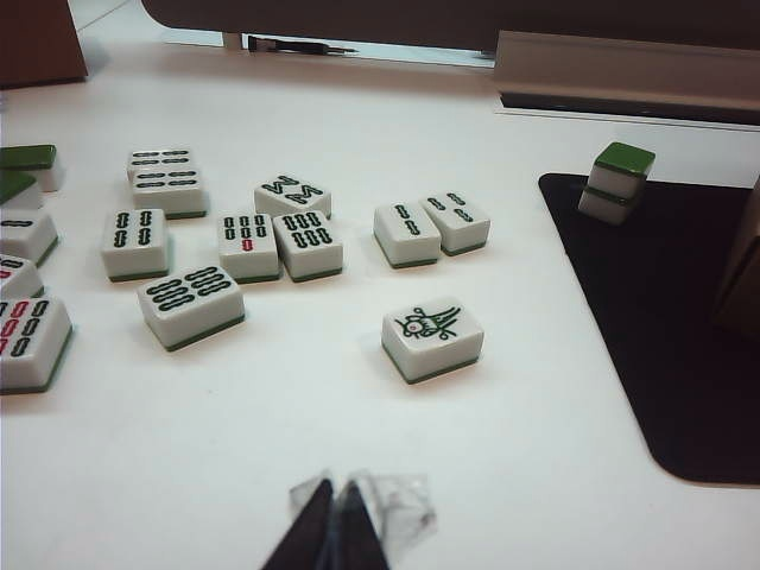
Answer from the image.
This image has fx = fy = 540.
Along the approach direction, how far must the gripper still advance to reach the green tile at pixel (626, 159)? Report lengths in centimetres. Answer: 32 centimetres
Relative to the gripper, is the mahjong tile at pixel (188, 305) on the left? Answer: Yes
With 30 centimetres more along my pointing direction, would I still be short of the mahjong tile at pixel (188, 305)? Answer: No
The green tile at pixel (626, 159) sits on which side of the fingers, left or right? Answer: Right
